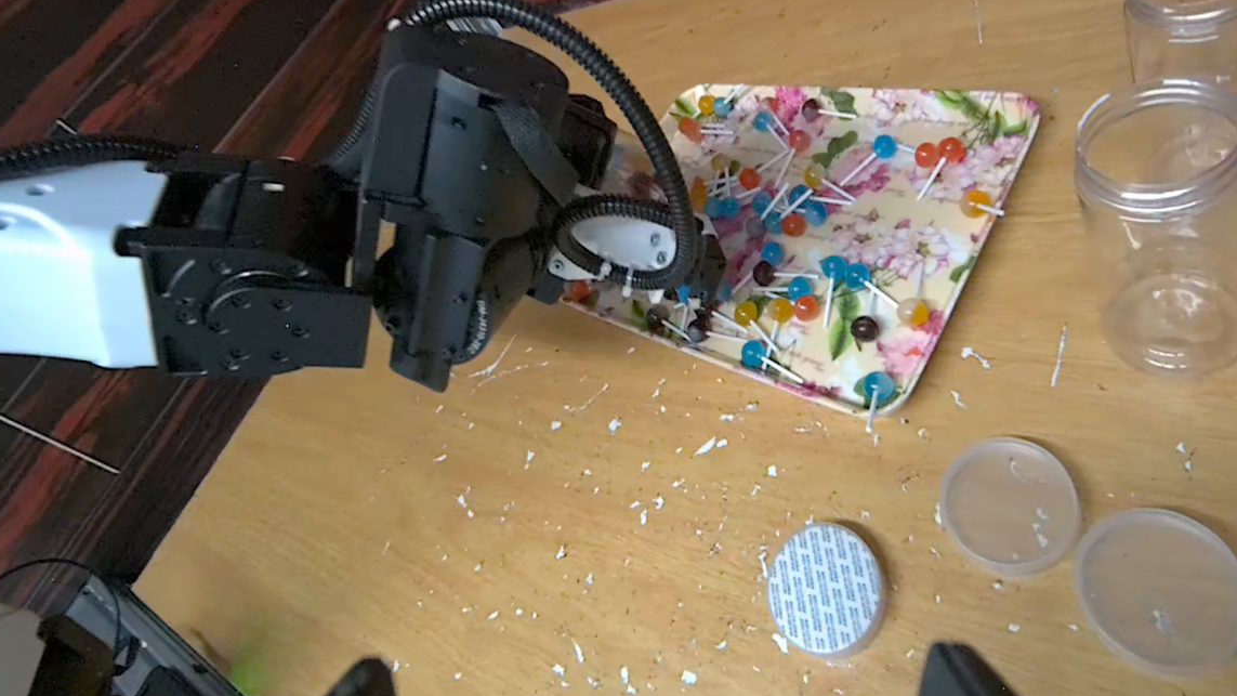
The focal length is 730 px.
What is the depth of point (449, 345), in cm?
30.4
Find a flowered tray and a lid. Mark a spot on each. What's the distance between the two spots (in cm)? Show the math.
Flowered tray: at (844, 208), depth ~ 46.3 cm
Lid: at (1162, 577), depth ~ 27.4 cm
Gap in the image plane ~ 16.1 cm
Depth gap = 46.3 - 27.4 = 18.9 cm
Straight-line distance = sqrt(gap in the image plane**2 + depth gap**2) = sqrt(16.1**2 + 18.9**2) = 24.8 cm
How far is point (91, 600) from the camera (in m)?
0.67
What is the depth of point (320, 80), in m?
0.87
